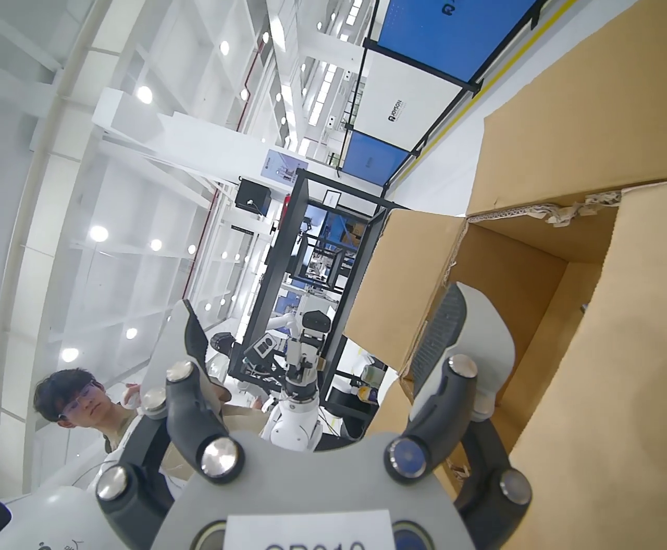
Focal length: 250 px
distance from camera to the point at (x=130, y=507) (mm) = 63
measured depth of the box at (x=521, y=249) (mm) = 314
the point at (x=555, y=37) depth from viewpoint (mm) = 1258
farther item, the point at (x=496, y=204) vs the point at (x=523, y=78) = point at (x=523, y=78)
the point at (x=140, y=533) distance from viewpoint (mm) = 60
camera range to the point at (x=85, y=387) (mm) = 866
dist the point at (x=523, y=78) to the box at (x=521, y=249) (mm) = 2054
dist the point at (x=496, y=204) to the point at (x=555, y=37) (mm) = 2092
